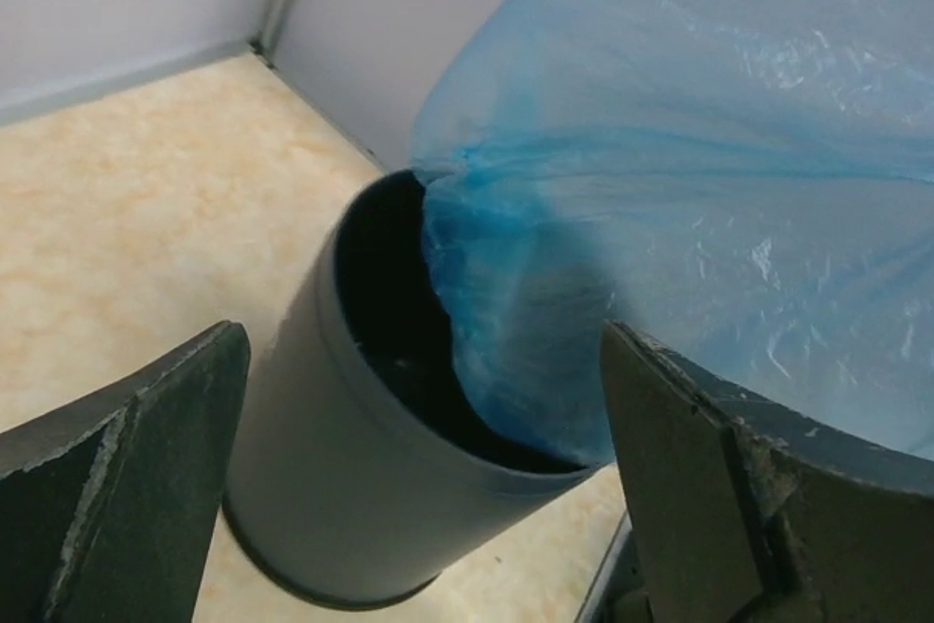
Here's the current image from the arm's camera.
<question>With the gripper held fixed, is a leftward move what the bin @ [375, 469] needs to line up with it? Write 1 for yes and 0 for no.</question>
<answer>0</answer>
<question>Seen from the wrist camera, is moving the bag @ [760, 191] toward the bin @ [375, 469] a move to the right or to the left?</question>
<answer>left</answer>
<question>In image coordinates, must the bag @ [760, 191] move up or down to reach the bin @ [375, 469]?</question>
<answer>down</answer>
